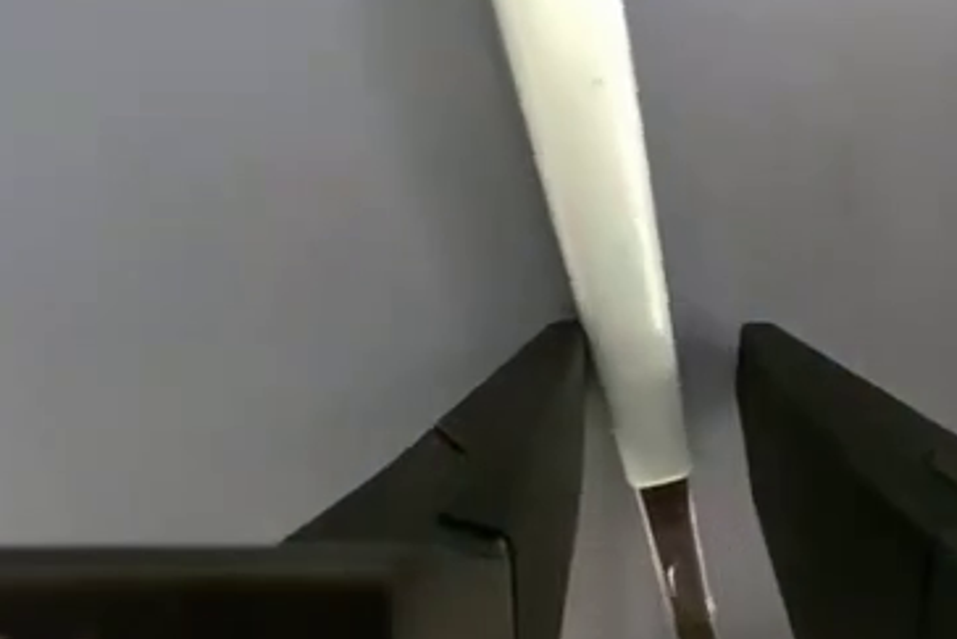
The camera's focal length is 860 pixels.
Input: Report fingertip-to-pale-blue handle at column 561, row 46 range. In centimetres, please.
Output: The gap is 4 centimetres.
